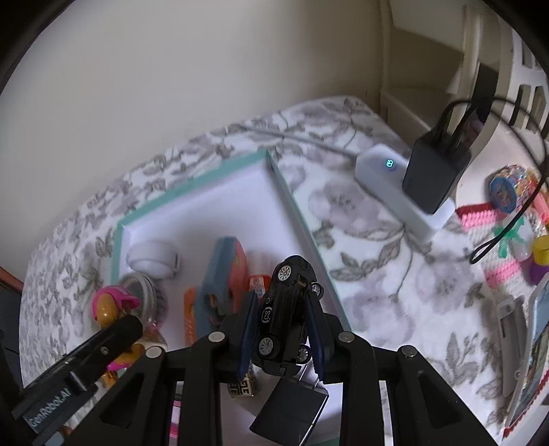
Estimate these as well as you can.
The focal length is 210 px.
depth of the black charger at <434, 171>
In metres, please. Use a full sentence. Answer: The z-distance from the camera to the black charger at <434, 171> is 0.120m.
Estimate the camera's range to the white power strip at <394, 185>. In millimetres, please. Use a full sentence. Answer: The white power strip at <394, 185> sits 179mm from the camera.
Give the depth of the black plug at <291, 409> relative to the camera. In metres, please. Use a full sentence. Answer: The camera sees the black plug at <291, 409> at a depth of 0.112m.
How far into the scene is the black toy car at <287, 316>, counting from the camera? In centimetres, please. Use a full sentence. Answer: The black toy car at <287, 316> is at a depth of 11.1cm.
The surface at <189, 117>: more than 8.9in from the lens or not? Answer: yes
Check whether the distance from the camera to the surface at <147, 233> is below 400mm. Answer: yes
